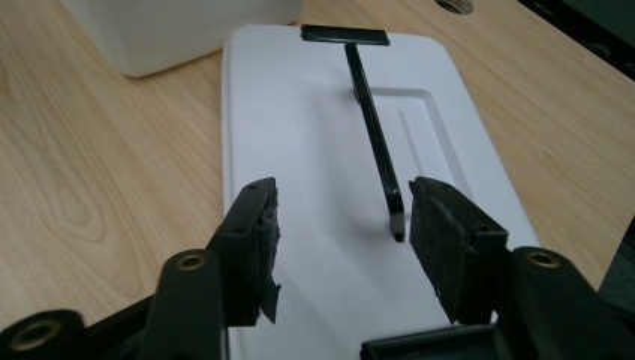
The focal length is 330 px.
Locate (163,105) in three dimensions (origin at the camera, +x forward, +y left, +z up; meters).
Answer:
(0.215, 0.101, 0.050)

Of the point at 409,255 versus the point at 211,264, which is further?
the point at 409,255

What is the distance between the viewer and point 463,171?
20.7 centimetres

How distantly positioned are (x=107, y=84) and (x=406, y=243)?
0.706 feet

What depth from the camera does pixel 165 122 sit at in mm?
210

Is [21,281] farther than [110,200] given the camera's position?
No

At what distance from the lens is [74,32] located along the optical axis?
231 mm

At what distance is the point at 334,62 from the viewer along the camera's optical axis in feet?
0.763

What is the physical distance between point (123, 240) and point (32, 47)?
0.158 metres

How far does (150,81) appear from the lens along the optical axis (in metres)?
0.223

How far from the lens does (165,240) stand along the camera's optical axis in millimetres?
175

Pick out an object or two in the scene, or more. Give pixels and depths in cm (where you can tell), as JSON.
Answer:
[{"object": "black handle", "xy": [375, 135]}, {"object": "lid", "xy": [315, 135], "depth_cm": 19.8}]

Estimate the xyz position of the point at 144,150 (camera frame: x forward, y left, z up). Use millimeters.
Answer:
(197, 105, 18)

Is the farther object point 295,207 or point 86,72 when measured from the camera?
point 86,72

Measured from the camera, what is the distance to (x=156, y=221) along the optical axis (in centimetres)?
17.9

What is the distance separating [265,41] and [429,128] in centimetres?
13.0

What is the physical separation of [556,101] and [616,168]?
0.251 ft

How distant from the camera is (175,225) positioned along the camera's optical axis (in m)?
0.180
